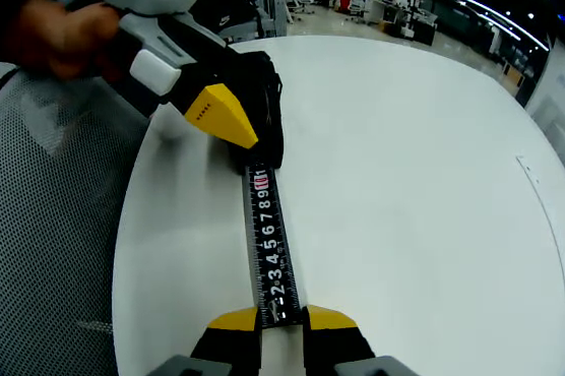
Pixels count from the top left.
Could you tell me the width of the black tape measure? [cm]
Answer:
2.5 cm
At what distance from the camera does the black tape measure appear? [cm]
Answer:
12.5 cm
